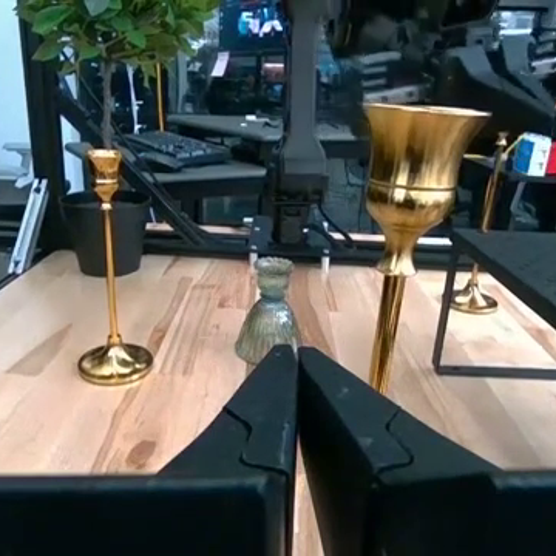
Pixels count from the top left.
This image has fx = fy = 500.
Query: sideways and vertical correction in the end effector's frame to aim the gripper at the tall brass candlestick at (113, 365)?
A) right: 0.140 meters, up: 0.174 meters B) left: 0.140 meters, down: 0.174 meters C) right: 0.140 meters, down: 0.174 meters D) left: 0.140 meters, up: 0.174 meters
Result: B
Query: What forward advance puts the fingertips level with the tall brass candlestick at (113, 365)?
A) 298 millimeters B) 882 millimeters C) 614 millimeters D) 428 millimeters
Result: A
